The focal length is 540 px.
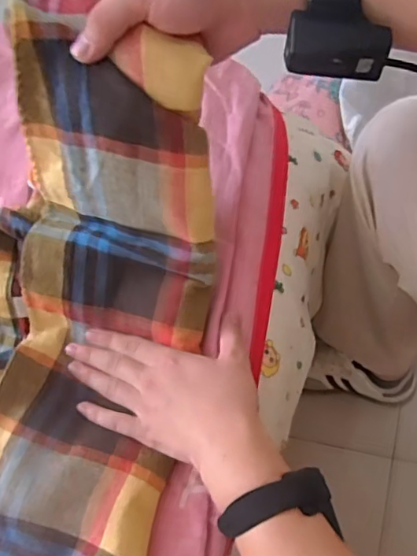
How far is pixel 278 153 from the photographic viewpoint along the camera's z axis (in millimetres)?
623

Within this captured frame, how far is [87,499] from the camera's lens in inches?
16.89

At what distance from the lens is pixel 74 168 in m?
0.477

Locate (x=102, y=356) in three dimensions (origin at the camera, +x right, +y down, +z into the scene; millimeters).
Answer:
(-94, 78, 507)

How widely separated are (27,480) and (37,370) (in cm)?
9.7

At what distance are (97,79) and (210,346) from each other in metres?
0.230

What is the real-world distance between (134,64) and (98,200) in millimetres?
110

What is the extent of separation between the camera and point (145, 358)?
48.3 centimetres

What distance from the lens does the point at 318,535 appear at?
0.344 m

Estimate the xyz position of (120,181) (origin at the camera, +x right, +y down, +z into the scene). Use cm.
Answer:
(-6.5, -6.9, 46.4)

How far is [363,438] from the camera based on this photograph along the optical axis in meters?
0.923

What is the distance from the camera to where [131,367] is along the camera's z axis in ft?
1.602

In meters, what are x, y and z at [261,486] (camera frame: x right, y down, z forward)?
(0.038, 0.150, 0.361)

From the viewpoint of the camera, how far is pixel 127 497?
16.93 inches

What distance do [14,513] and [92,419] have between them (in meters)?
0.096

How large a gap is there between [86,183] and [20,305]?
133 millimetres

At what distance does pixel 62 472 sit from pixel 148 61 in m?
0.319

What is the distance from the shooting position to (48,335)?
0.525 meters
